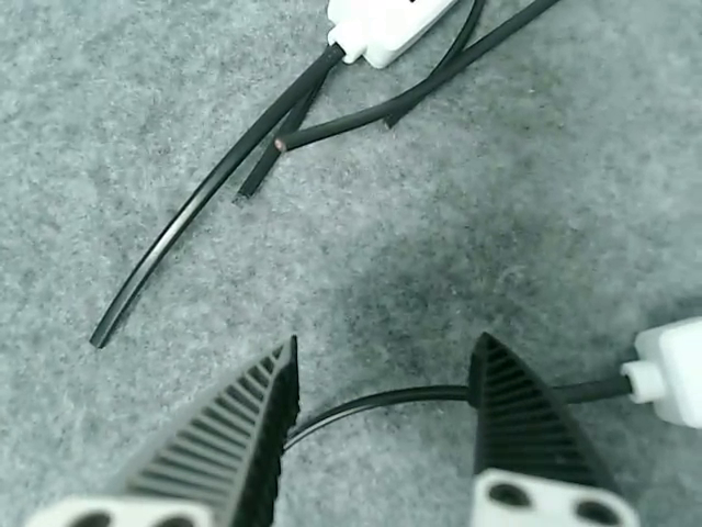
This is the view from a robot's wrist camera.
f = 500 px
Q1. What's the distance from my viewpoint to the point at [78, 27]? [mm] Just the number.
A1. 154

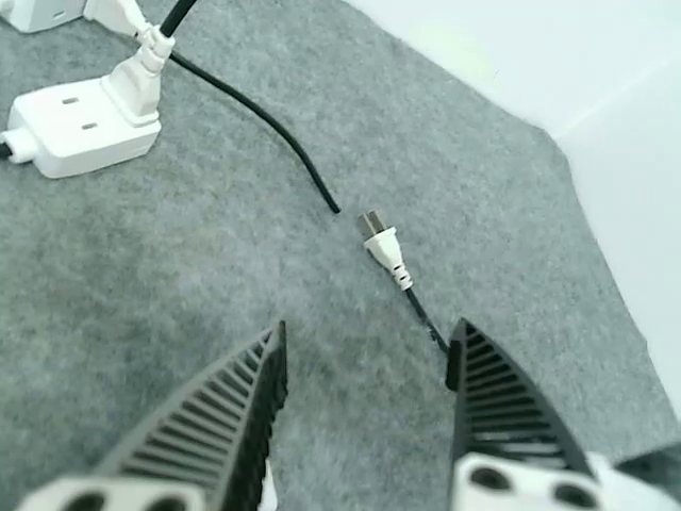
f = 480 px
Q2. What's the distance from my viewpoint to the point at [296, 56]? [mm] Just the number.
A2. 247

